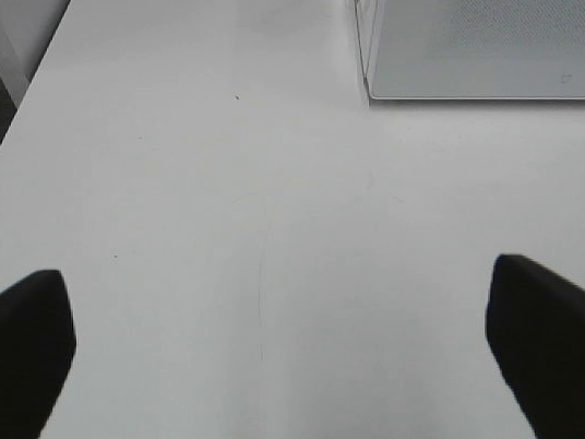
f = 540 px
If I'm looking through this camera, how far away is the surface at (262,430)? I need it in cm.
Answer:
Around 34.9 cm.
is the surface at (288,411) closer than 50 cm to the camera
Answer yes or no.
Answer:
Yes.
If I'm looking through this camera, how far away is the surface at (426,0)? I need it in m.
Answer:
0.434 m.
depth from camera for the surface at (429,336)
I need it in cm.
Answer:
38.8 cm from the camera.
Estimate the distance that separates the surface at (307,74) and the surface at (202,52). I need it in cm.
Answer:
11.8 cm or so.
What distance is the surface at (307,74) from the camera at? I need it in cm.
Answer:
55.7 cm from the camera.
